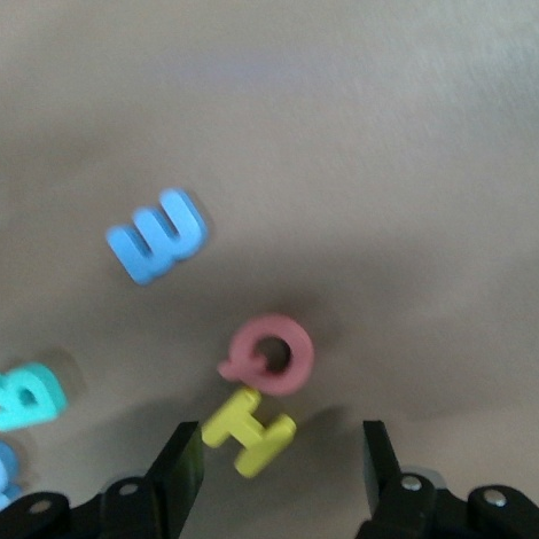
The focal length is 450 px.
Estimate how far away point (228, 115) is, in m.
0.167
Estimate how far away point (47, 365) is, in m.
0.200
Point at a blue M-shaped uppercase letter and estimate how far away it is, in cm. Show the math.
Position in the image: (149, 251)
Edges: (121, 262), (197, 210)
Apparent size = sqrt((197 - 121)^2 + (262 - 210)^2) = 92 px
True size ≈ 3.7 cm
Depth = focal length * true size / apparent size = 450 * 3.7 / 92 = 18.1 cm
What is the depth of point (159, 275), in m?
0.184
